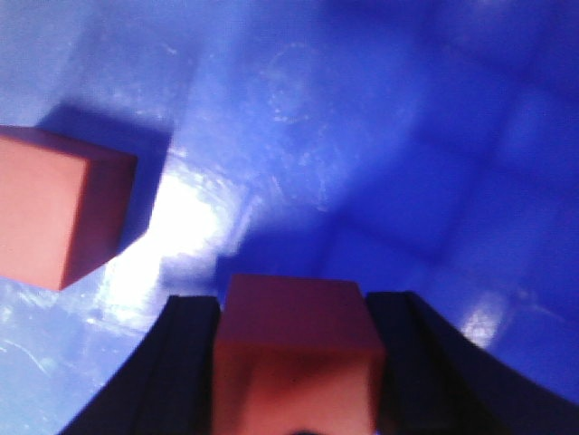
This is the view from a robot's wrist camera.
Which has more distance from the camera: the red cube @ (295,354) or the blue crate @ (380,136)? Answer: the blue crate
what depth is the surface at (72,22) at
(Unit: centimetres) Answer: around 13.7 centimetres
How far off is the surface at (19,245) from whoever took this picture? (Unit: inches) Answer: around 4.3 inches
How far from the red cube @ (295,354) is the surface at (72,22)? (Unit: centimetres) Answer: around 11.9 centimetres
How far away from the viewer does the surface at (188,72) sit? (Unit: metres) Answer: around 0.140 metres
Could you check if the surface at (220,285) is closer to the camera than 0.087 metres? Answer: no
